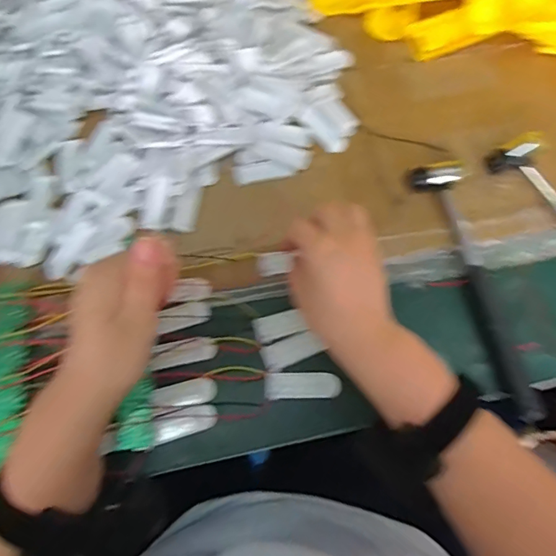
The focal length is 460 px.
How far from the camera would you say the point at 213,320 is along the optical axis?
0.422 meters

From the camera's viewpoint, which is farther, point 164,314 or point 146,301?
point 164,314

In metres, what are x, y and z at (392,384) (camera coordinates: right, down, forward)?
(0.079, 0.071, 0.326)

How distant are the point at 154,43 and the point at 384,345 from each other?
0.371 metres

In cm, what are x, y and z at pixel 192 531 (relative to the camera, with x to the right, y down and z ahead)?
(-7.4, 21.9, 44.0)

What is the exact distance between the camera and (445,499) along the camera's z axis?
1.029ft

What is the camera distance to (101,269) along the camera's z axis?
0.315 metres

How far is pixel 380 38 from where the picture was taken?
0.500 meters

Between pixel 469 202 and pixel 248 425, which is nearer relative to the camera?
pixel 248 425

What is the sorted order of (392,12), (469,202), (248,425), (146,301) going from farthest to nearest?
(392,12)
(469,202)
(248,425)
(146,301)

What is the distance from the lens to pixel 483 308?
0.417 m

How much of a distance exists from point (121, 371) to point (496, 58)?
0.506m

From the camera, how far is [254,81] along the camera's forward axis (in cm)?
45.9

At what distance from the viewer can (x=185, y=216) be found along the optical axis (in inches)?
17.39

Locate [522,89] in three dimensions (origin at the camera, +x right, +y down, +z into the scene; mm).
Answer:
(273, -211, 482)

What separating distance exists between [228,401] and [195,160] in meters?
0.228

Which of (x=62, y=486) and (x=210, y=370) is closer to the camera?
(x=62, y=486)

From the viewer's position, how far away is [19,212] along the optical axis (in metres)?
0.443

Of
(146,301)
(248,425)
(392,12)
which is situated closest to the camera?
(146,301)

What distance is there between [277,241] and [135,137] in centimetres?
17.9

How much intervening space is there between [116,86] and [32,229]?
0.555ft

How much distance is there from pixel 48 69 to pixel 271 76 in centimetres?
23.2

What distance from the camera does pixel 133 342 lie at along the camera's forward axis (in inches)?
12.04
